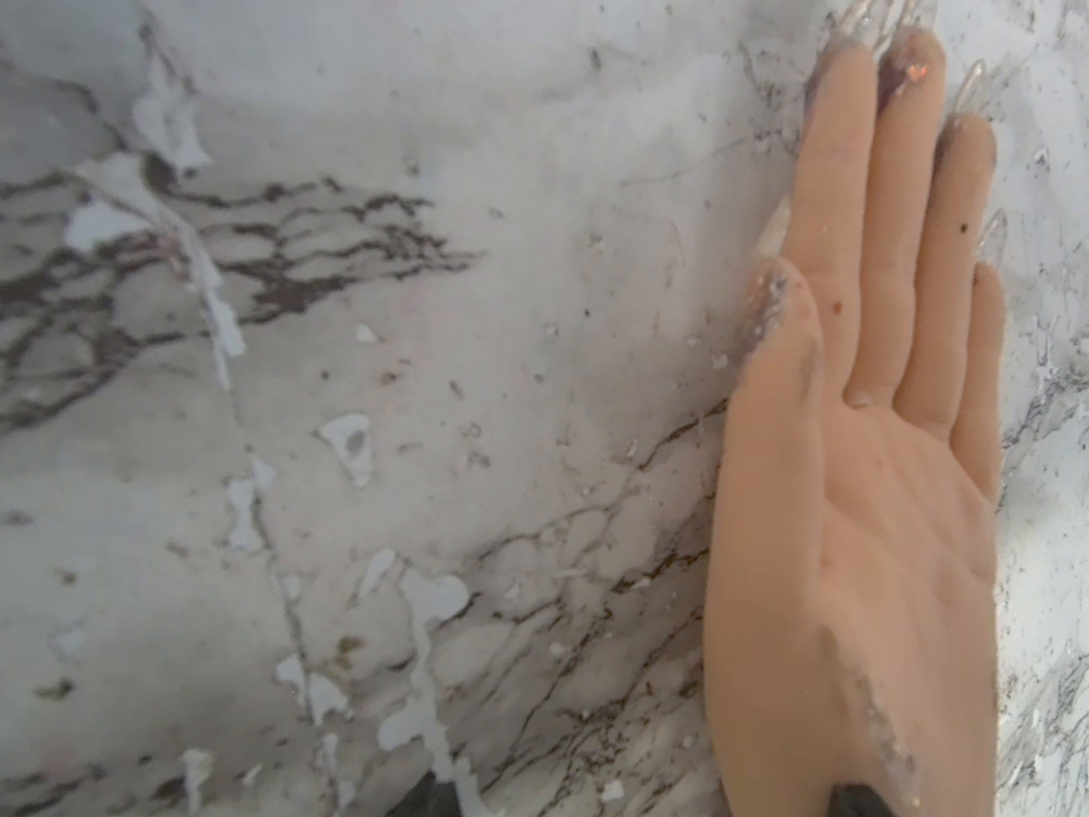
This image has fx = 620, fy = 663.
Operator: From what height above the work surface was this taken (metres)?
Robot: 0.096 m
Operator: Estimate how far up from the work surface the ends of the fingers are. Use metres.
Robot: 0.023 m
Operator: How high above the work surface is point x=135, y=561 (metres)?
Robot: 0.000 m
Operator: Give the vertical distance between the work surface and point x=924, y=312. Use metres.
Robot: 0.017 m
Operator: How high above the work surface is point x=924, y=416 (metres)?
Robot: 0.019 m
